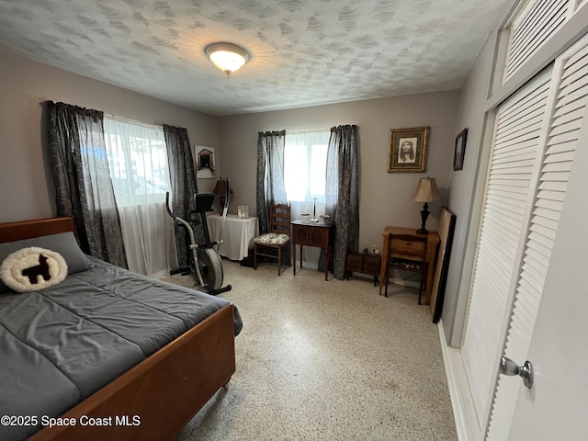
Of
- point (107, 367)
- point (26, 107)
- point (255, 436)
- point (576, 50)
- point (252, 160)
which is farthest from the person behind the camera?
point (252, 160)

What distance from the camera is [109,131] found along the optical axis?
2674 mm

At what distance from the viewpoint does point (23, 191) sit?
2.13 meters

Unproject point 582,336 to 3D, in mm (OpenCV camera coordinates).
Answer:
(564, 228, 471)

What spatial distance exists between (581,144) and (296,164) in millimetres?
3206

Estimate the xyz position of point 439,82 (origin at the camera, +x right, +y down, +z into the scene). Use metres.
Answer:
(1.51, -1.44, 2.50)

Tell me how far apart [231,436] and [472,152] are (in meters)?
2.46

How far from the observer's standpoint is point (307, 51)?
1.93 metres

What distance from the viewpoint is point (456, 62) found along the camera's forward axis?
2.07 meters

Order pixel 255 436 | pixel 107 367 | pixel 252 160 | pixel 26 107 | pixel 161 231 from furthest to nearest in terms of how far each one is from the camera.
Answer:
pixel 252 160, pixel 161 231, pixel 26 107, pixel 255 436, pixel 107 367

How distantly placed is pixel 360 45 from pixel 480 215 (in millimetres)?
1525

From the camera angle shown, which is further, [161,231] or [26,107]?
[161,231]

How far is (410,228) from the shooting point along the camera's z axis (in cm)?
309

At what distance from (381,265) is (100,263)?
9.77 feet

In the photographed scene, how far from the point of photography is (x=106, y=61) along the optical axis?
2.12 meters

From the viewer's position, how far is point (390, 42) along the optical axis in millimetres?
1776

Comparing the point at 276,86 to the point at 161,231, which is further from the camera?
the point at 161,231

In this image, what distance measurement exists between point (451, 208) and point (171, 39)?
287 centimetres

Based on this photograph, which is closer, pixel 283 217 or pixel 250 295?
pixel 250 295

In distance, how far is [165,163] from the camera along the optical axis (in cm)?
327

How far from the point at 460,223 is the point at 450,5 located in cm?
146

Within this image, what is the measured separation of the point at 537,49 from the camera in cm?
107

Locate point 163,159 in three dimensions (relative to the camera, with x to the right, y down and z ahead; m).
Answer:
(-1.76, -0.82, 3.24)
